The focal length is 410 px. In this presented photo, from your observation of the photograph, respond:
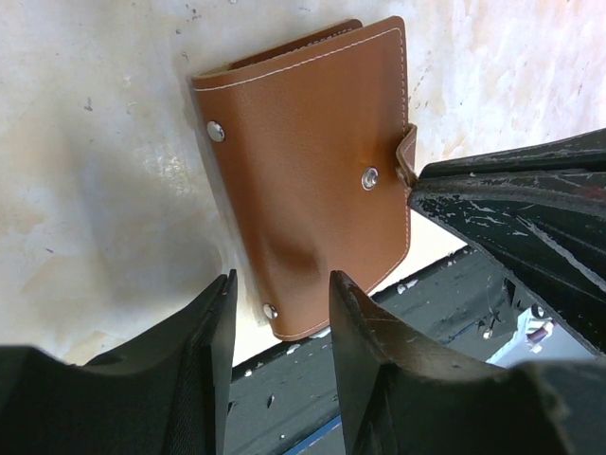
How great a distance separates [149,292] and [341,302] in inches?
2.53

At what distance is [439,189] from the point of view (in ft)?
0.443

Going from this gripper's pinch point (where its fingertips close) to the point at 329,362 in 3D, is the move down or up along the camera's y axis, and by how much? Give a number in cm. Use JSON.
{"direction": "down", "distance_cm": 4.9}

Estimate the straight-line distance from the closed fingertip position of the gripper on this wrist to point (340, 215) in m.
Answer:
0.033

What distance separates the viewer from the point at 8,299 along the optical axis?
105 mm

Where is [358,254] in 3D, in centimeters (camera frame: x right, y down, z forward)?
(2.3, 1.1, 17.1)

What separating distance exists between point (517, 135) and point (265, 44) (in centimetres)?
19.8

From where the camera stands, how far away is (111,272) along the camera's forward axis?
0.400 ft

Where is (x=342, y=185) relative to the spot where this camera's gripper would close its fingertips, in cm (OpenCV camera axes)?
(2.2, -3.5, 0.1)

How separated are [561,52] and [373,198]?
0.649 ft

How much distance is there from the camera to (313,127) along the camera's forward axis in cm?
13.3

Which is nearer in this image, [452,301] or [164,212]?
[164,212]

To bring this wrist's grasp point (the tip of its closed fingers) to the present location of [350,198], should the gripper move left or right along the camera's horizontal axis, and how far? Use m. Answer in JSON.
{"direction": "right", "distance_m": 0.026}

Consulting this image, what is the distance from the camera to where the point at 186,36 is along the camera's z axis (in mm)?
114

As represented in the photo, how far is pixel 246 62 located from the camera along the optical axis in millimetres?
129

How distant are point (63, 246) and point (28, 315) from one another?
2.2cm

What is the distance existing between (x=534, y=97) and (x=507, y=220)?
0.587 feet

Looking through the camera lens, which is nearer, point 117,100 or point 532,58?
point 117,100

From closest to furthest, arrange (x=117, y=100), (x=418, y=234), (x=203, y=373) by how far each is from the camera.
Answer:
(x=203, y=373)
(x=117, y=100)
(x=418, y=234)

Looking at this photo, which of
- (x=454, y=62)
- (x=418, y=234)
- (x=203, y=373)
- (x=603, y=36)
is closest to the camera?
(x=203, y=373)

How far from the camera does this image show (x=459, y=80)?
206 mm

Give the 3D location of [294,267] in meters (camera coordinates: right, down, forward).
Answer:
(-0.003, 0.015, 0.151)

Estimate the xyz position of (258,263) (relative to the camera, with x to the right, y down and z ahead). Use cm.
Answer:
(-1.6, 1.3, 14.4)

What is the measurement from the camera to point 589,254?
0.116 metres

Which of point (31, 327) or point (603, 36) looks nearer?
point (31, 327)

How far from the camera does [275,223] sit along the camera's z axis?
137mm

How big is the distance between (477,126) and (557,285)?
12.4 centimetres
